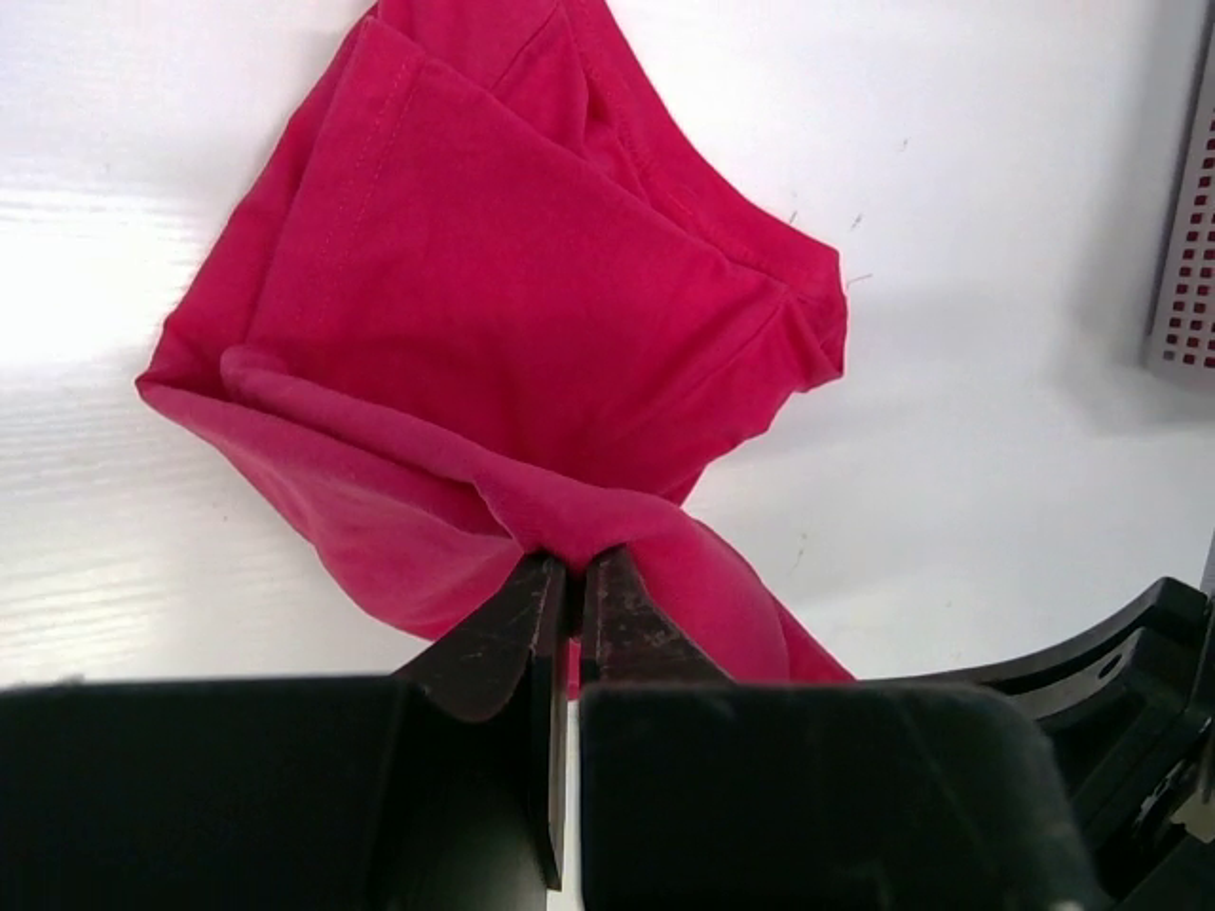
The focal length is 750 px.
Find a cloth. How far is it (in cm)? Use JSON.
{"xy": [513, 323], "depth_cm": 29.1}
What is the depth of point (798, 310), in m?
0.34
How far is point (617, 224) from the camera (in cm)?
29.5
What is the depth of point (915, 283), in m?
0.39
